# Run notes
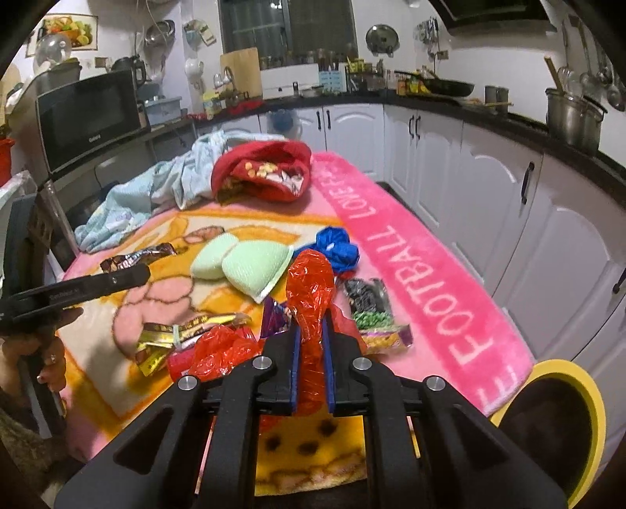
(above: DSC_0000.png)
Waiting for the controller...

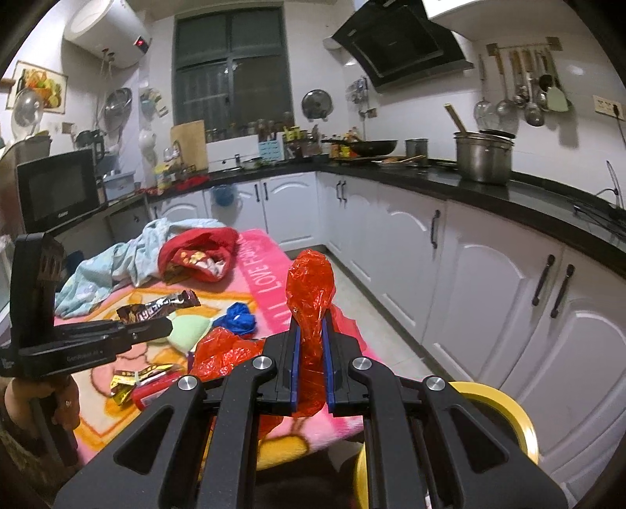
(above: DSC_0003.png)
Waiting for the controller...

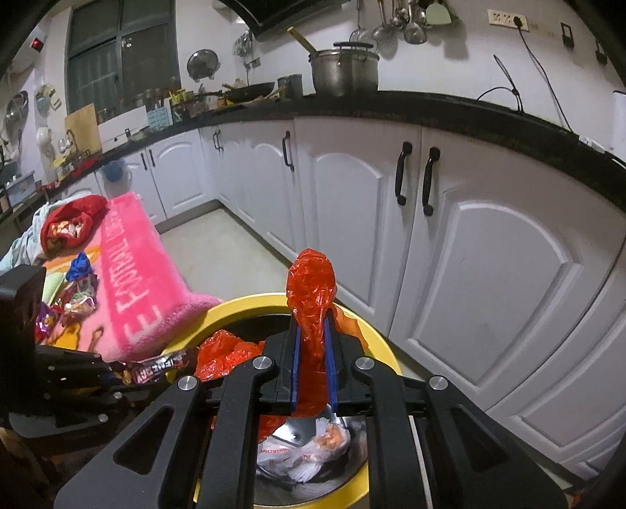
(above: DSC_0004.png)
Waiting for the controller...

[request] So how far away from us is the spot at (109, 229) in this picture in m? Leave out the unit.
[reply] 0.452
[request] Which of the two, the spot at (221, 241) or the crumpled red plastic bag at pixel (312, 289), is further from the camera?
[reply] spot at (221, 241)
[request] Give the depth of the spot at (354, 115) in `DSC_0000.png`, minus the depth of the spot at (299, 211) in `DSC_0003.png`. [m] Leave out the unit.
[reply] -0.409
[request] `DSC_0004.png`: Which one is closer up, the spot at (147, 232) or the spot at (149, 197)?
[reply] spot at (147, 232)
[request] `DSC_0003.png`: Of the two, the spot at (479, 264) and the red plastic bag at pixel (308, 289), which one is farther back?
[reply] spot at (479, 264)
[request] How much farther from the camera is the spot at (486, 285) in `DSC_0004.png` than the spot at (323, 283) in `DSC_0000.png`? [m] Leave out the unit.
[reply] 0.228
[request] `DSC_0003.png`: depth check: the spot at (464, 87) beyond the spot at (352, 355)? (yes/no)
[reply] Yes.
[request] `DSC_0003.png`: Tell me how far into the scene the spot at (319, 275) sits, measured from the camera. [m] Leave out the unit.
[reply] 0.122
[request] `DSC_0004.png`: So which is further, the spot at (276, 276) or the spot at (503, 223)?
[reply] spot at (276, 276)
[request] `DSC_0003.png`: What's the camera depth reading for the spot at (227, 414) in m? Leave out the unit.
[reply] 0.052
